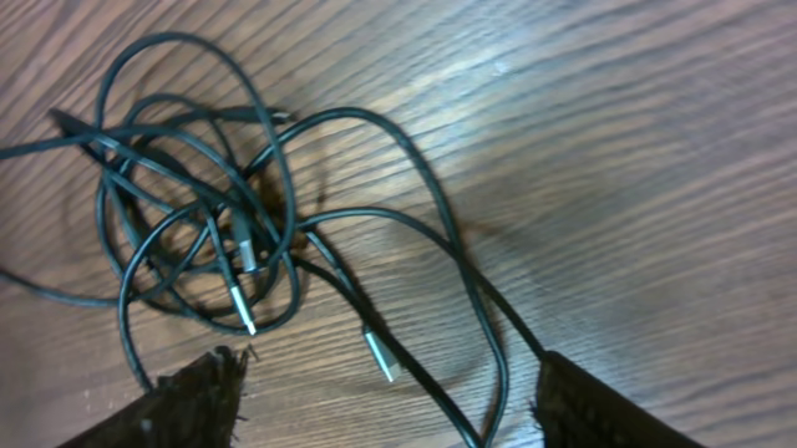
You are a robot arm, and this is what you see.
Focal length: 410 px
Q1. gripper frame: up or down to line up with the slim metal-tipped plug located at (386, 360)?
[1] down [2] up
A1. 1

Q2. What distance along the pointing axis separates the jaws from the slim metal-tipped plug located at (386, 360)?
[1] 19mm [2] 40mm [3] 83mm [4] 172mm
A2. 3

